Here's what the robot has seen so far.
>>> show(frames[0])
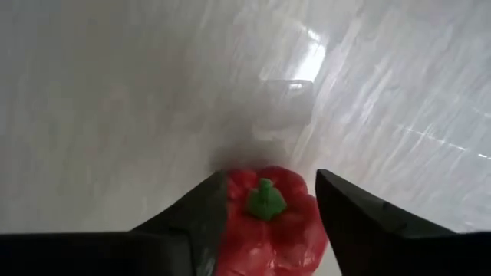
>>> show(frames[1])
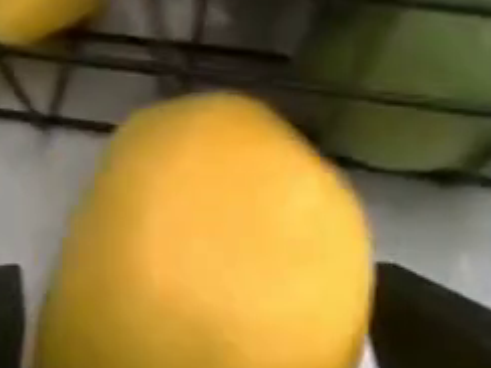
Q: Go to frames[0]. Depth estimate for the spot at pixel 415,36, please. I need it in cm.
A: Roughly 15.1 cm
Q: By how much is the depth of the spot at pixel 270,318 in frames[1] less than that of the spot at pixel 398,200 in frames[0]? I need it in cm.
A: 10.3 cm
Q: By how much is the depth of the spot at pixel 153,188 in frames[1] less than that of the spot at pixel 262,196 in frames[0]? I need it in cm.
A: 3.2 cm
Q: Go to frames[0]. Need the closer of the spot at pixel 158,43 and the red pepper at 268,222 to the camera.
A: The red pepper at 268,222
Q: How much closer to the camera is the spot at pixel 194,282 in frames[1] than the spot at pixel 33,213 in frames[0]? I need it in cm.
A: 8.2 cm
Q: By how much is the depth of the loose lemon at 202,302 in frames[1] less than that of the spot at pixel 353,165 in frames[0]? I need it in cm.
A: 9.2 cm
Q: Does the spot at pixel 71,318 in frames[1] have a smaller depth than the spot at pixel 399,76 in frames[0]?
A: Yep
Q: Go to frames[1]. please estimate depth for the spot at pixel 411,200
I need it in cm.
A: Roughly 14.3 cm
